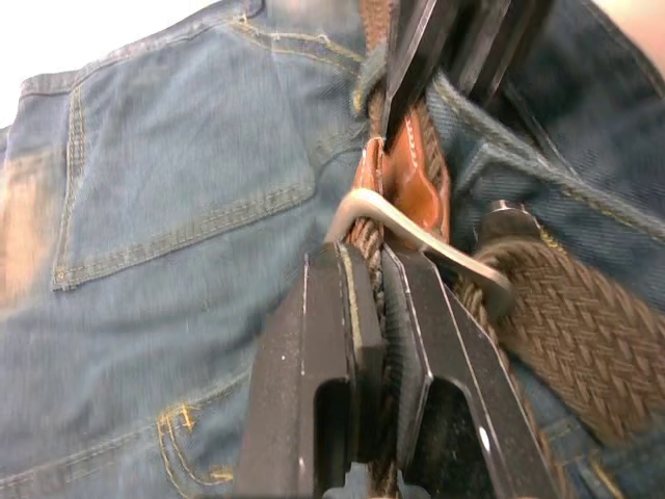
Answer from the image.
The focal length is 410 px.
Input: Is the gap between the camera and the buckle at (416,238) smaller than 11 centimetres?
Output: Yes
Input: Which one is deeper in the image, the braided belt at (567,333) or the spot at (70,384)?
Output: The spot at (70,384)
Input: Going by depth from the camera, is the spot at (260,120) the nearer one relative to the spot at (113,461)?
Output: No
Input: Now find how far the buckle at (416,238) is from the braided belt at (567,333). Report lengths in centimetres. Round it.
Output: 4 centimetres
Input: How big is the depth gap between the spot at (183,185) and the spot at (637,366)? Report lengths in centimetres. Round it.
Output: 12 centimetres
